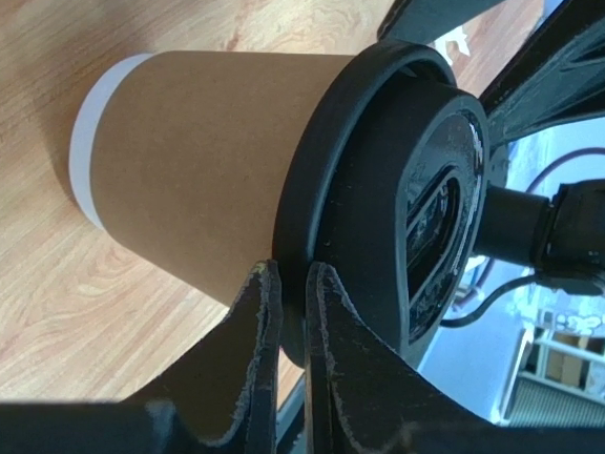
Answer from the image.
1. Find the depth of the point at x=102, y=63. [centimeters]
roughly 21.3 cm
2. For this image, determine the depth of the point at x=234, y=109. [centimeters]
roughly 16.4 cm
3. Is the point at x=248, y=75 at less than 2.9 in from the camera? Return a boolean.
false
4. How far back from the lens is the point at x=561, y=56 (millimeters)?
roughly 179 mm
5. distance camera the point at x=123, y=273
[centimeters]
roughly 24.6 cm
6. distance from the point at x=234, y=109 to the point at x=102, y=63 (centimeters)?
roughly 7.2 cm
